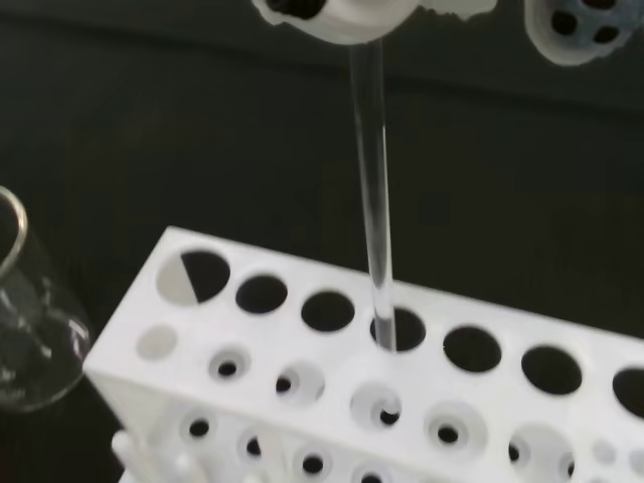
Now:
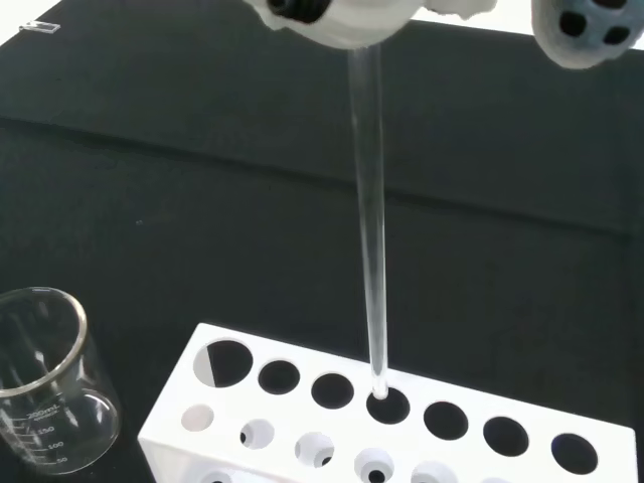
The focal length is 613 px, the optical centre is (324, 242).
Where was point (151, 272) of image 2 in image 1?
[135, 178]
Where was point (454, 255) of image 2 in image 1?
[492, 156]
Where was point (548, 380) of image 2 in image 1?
[604, 302]
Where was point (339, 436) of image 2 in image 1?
[333, 367]
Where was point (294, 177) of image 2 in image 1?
[304, 70]
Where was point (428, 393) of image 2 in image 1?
[448, 314]
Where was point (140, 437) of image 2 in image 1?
[86, 366]
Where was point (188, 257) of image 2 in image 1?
[179, 161]
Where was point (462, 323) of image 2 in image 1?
[499, 235]
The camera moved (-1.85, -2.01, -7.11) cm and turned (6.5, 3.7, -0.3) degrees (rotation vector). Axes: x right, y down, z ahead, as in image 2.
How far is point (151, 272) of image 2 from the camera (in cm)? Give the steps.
Match in image 1: (135, 178)
Lens distortion: small
Corrected for the turn = (135, 178) rotated by (-6.5, -3.7, 0.3) degrees = (92, 246)
Disparity in x = 92 − 151 = -59 px
Pixels from centre = 92 − 324 = -232 px
Depth = (focal length × move right − pixels from centre × move ahead) / disparity = (613 × (-1.85) − (-232) × (-7.11)) / (-59) = (-1134.05 − 1649.52) / (-59) = -2783.57 / (-59) = 47.2 cm
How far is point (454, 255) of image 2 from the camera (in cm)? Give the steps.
Match in image 1: (492, 156)
Lens distortion: small
Corrected for the turn = (492, 156) rotated by (-6.5, -3.7, 0.3) degrees = (449, 228)
Disparity in y = 228 − 255 = -27 px
Pixels from centre = 228 − 242 = -14 px
Depth = (focal length × move down − pixels from centre × move ahead) / disparity = (613 × (-2.01) − (-14) × (-7.11)) / (-27) = (-1232.13 − 99.54) / (-27) = -1331.67 / (-27) = 49.3 cm
